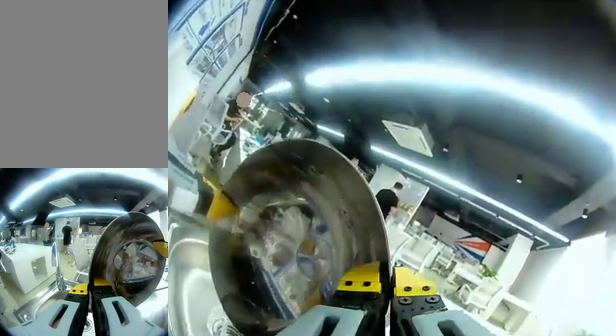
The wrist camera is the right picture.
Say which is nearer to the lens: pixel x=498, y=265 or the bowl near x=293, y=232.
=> The bowl near x=293, y=232
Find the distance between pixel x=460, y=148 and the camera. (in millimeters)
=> 3164 millimeters
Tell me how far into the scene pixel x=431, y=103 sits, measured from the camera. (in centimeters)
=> 261.3 centimeters
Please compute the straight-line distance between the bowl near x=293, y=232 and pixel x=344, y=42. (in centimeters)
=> 305.1 centimeters
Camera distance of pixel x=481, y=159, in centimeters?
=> 301.7 centimeters
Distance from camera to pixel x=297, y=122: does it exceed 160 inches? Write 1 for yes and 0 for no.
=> 1
